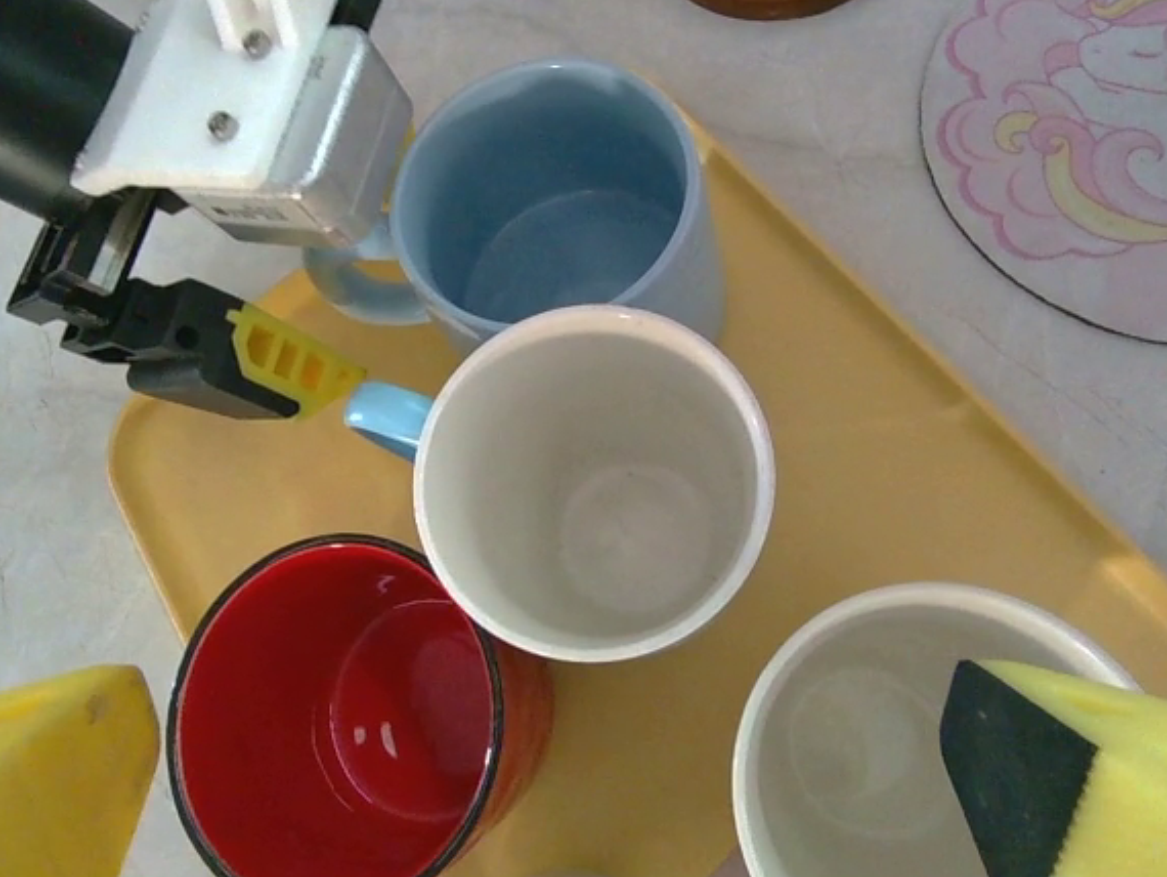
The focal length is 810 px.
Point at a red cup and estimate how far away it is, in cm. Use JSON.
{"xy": [332, 718], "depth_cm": 26.9}
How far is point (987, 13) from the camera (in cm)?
31.2
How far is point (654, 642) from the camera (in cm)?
16.6
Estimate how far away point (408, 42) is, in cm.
37.2
